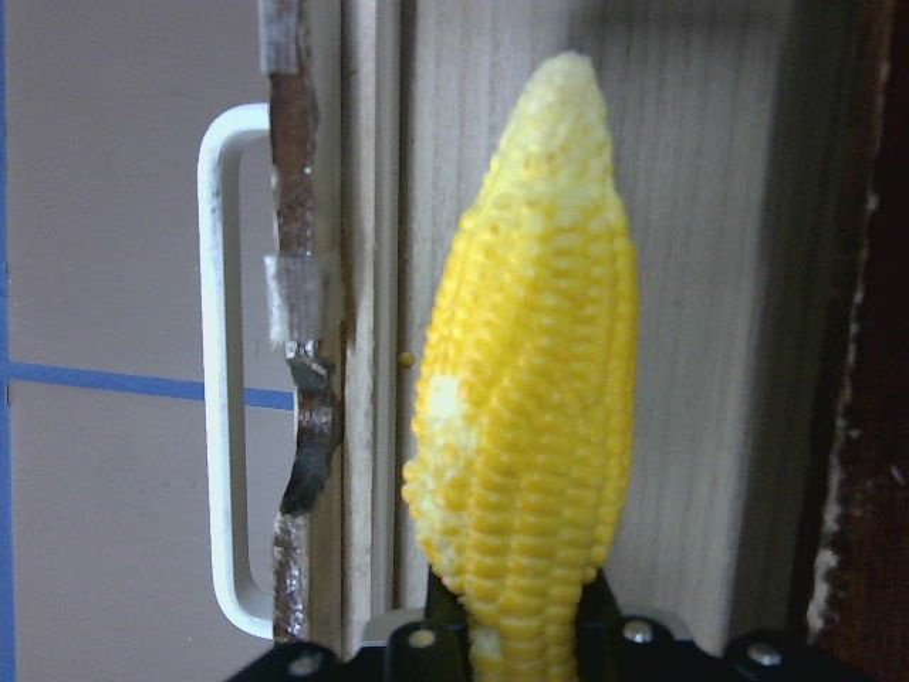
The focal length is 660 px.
fingertips to the white handle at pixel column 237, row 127, full move in tool frame pls
=> The white handle is 7.5 centimetres left, 11.5 centimetres up and 3.8 centimetres forward.
how far r the fingers from the corn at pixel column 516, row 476
=> I'd put it at 5.1 centimetres.
